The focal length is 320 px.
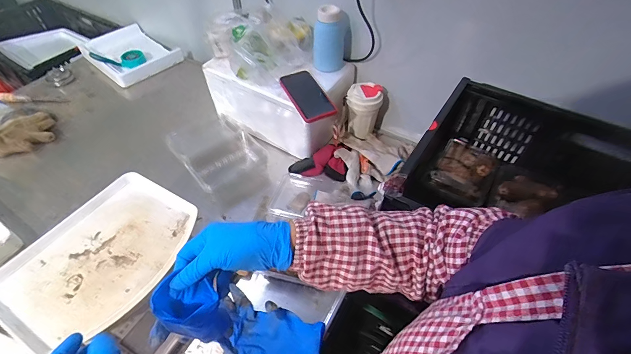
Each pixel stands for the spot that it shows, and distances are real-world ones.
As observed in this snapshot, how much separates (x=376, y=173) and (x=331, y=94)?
0.231 m

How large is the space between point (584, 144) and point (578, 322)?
0.660 meters

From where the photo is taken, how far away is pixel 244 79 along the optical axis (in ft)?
2.543

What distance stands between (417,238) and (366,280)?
77 mm

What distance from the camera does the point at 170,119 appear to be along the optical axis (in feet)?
3.404

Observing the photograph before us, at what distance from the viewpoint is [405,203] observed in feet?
1.575

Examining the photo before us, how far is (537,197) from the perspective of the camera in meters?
0.705

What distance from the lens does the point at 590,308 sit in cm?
14.7

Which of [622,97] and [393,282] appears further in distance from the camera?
[622,97]

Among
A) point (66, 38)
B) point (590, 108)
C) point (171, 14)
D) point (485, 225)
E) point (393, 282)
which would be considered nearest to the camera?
point (485, 225)

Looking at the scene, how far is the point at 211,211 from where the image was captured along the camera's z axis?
75.2cm

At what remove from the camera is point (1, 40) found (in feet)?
5.132

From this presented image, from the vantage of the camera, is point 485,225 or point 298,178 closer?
point 485,225

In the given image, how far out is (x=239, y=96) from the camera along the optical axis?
836 millimetres

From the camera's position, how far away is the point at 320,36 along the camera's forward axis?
0.751 m

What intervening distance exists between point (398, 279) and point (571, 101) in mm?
519

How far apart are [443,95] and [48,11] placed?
80.13 inches

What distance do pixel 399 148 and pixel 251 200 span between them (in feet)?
1.416

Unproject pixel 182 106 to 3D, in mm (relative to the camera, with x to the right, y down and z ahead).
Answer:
(-437, -231, 1049)

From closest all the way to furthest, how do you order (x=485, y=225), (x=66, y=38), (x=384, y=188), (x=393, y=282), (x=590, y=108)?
(x=485, y=225)
(x=393, y=282)
(x=384, y=188)
(x=590, y=108)
(x=66, y=38)

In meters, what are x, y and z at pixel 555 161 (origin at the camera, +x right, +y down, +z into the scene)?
(0.516, -0.033, 0.686)

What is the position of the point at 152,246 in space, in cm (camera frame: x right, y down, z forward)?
(-28.7, 12.3, 56.1)

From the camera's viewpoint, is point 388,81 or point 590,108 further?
point 388,81
